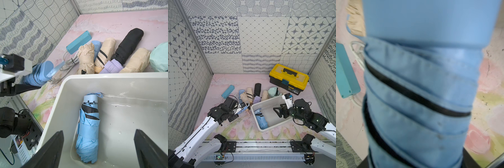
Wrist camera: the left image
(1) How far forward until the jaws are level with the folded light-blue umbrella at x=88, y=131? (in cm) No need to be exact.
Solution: 12 cm more.
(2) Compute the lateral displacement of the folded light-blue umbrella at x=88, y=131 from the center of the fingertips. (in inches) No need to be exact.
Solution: Maybe 1 in to the left.
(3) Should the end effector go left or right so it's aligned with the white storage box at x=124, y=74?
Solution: I'd say right.
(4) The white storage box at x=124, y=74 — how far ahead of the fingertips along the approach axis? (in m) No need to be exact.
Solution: Around 0.12 m to go.
